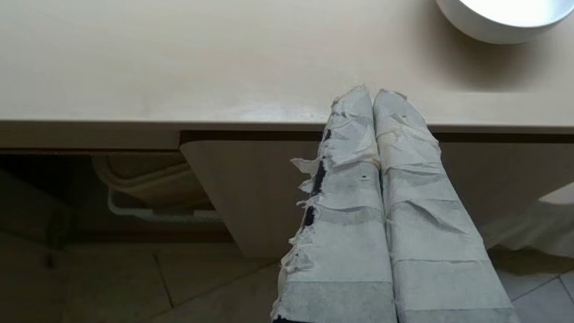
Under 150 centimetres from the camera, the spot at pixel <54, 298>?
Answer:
yes
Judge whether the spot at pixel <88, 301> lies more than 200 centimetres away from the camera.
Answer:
no
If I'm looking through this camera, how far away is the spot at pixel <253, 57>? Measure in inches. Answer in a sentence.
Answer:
From the viewpoint of this photo, the spot at pixel <253, 57> is 15.1 inches away.
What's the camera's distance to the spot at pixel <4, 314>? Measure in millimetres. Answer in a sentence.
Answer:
The spot at pixel <4, 314> has a depth from the camera of 937 millimetres.
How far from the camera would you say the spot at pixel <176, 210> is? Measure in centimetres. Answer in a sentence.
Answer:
The depth of the spot at pixel <176, 210> is 103.3 centimetres.
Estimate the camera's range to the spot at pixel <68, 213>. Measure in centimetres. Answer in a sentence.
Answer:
The spot at pixel <68, 213> is at a depth of 113.4 centimetres.
